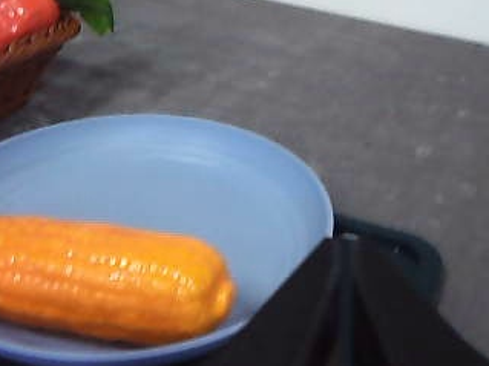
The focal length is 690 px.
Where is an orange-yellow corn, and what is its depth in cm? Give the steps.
Pixel: (74, 274)
Edges: (67, 331), (81, 223)
Size in the image = √((81 − 67)² + (331 − 223)²) = 109 px
Real size ≈ 4.3 cm
Depth = focal length × real size ÷ size in the image = 690 × 4.3 ÷ 109 = 27.2 cm
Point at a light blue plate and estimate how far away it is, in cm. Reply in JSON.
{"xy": [163, 170], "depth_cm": 41.9}
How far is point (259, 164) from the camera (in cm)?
41.6
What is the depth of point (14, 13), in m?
0.455
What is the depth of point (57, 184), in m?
0.390
